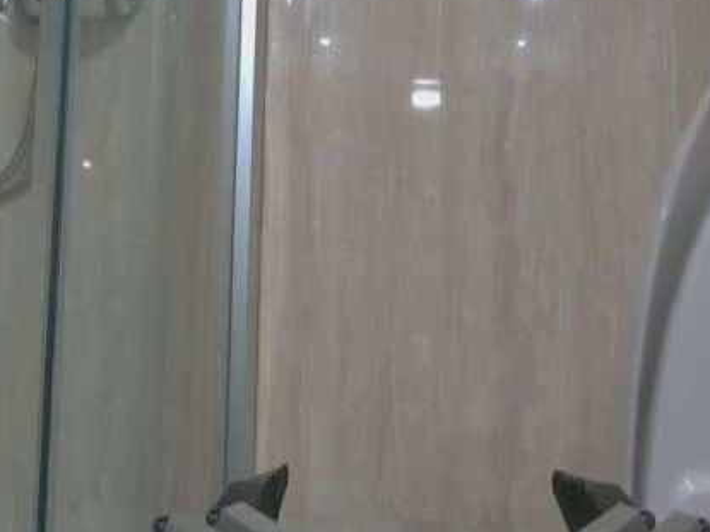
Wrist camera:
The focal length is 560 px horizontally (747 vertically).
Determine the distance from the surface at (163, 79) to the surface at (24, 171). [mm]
Around 221 mm.
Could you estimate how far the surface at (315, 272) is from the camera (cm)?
About 77.2 cm.
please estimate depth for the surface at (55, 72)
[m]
About 0.442 m.
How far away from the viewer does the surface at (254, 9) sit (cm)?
80.2 cm, roughly.
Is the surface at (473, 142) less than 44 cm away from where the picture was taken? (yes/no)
no
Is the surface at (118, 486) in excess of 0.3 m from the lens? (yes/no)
yes
